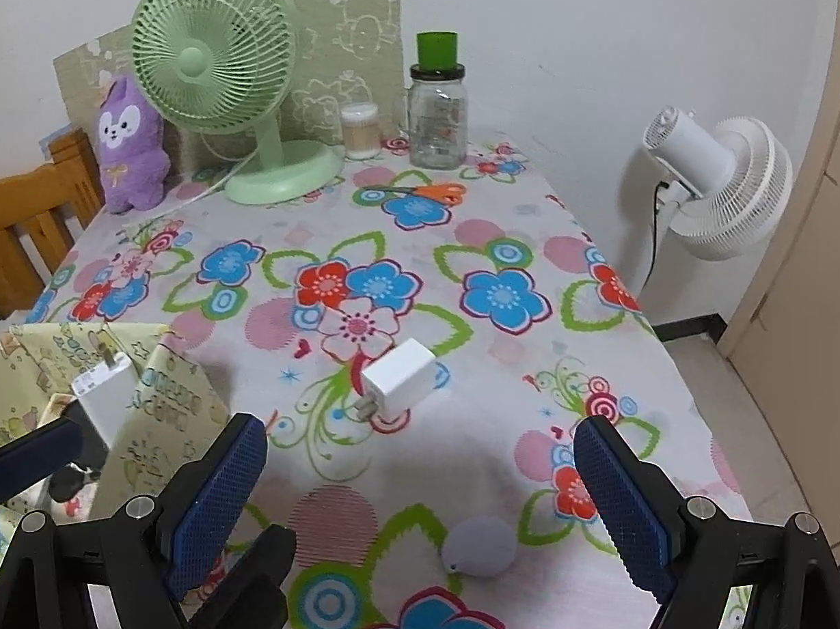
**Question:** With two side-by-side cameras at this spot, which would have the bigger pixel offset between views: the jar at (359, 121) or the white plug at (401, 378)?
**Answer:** the white plug

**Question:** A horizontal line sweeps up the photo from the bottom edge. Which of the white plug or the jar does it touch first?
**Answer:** the white plug

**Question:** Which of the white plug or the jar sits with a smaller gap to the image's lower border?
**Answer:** the white plug

